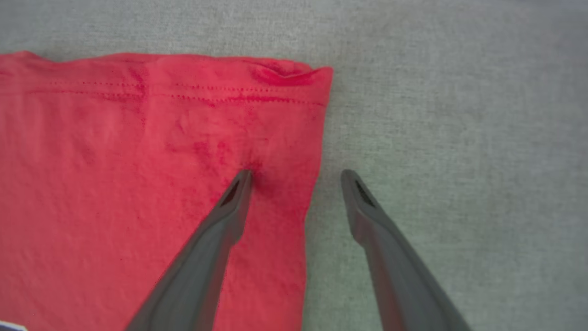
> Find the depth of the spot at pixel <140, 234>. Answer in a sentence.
The z-distance from the camera to the spot at pixel <140, 234> is 11.2 centimeters.
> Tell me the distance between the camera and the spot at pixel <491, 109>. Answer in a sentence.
Along the camera's viewing axis, the spot at pixel <491, 109> is 13.3 centimeters out.
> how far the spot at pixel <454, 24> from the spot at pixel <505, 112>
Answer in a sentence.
The 3D distance between the spot at pixel <454, 24> and the spot at pixel <505, 112> comes to 6.3 centimeters.
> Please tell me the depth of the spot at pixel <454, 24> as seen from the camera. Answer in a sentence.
The distance between the camera and the spot at pixel <454, 24> comes out to 13.2 centimeters.
